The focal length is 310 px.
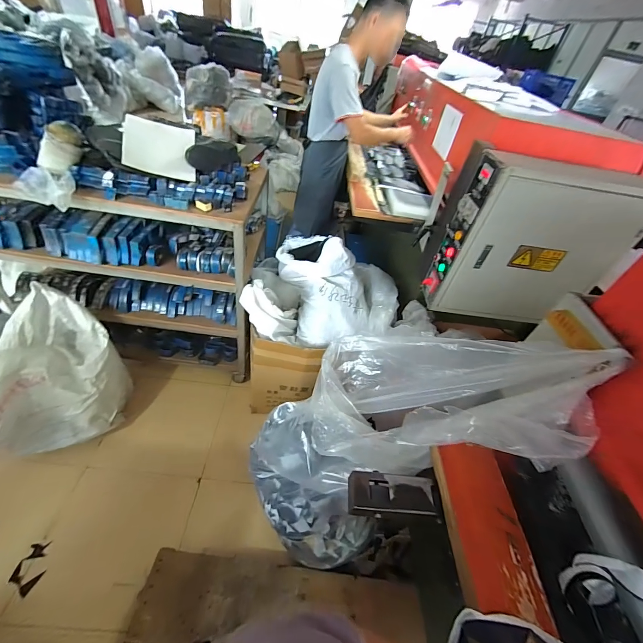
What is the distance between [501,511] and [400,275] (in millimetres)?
1171

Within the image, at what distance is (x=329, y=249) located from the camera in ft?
4.533

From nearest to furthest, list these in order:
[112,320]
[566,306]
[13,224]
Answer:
[566,306], [13,224], [112,320]

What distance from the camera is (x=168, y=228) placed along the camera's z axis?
4.638 ft

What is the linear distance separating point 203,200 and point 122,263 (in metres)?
0.468

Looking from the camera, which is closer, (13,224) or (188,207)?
(188,207)

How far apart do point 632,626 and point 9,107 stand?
2007 mm

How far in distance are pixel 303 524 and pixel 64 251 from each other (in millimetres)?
1339

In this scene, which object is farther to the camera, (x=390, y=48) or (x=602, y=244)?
(x=390, y=48)

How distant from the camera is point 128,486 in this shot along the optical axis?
4.368 feet

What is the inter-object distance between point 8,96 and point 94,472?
1.440 m

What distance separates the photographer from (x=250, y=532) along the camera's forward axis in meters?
1.382

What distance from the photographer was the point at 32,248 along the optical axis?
124.8 centimetres

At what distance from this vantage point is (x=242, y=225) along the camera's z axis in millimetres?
1103

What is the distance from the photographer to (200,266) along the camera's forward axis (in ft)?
4.184

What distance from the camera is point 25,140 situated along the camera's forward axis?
1.079 metres

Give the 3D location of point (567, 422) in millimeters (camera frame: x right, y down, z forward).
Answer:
(431, 177, 541)

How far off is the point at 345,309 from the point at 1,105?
137.7 centimetres

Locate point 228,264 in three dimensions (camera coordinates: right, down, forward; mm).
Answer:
(-388, -238, 1289)

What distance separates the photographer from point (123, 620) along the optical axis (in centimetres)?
107.3

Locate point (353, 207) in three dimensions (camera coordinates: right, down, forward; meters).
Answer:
(0.140, -0.492, 1.336)

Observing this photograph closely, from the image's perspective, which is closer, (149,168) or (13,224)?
(149,168)

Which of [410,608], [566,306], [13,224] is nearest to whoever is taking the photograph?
[566,306]
